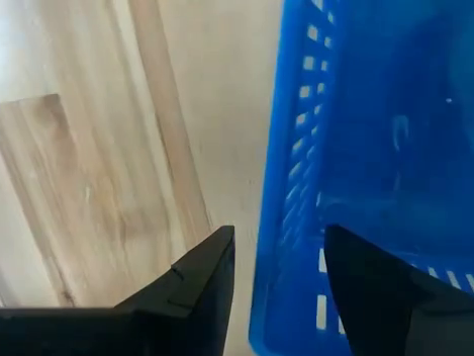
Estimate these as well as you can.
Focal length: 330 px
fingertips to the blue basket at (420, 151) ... 0.07m
